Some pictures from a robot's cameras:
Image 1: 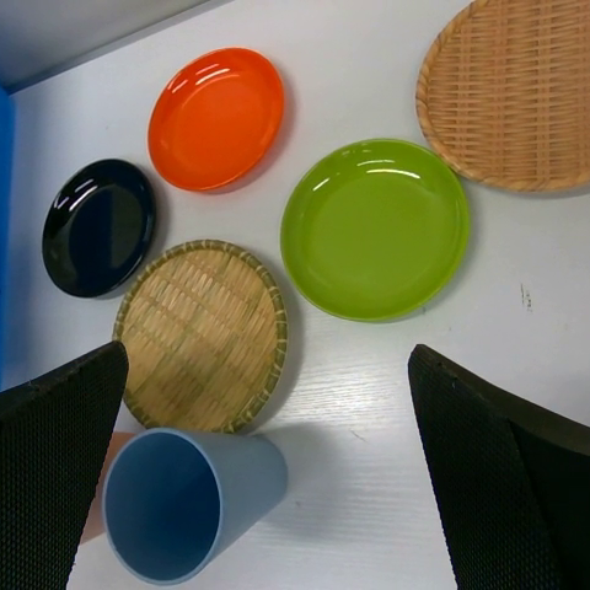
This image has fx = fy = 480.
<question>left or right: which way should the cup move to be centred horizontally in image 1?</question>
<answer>right</answer>
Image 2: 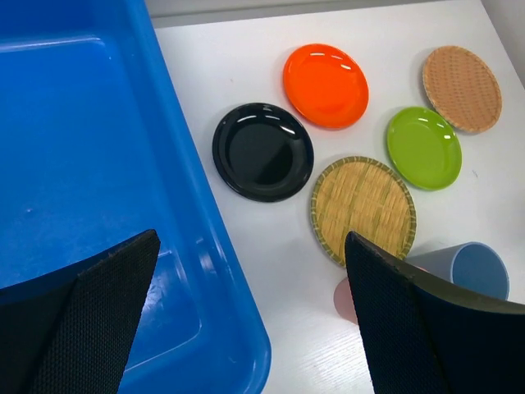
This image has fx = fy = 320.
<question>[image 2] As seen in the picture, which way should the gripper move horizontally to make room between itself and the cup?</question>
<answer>left</answer>
